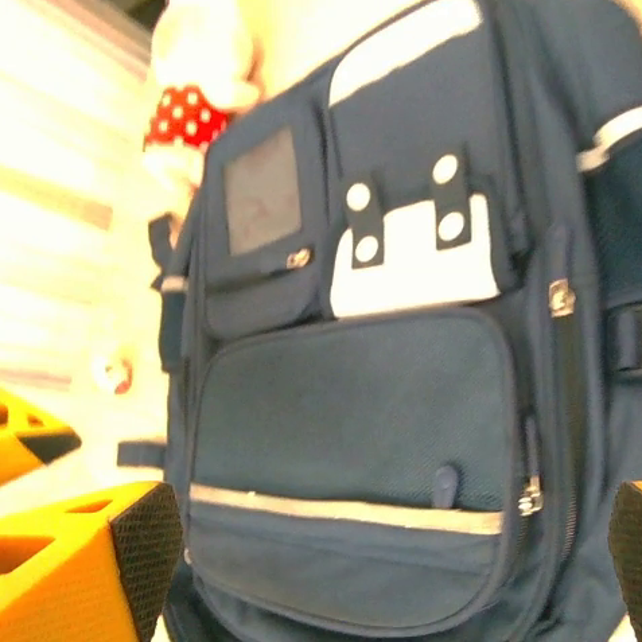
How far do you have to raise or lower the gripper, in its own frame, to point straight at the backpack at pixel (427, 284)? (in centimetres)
Move the gripper 3.6 cm down.
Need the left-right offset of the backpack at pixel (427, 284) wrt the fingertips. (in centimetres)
1.6 cm right, more or less.
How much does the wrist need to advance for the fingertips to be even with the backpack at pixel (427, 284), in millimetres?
I'd say 196 mm.
